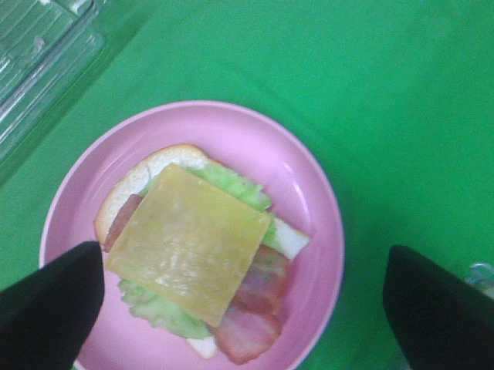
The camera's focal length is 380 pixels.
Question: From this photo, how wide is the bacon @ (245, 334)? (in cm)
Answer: ~3.7 centimetres

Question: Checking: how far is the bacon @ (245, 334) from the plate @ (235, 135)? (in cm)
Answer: ~14.5 centimetres

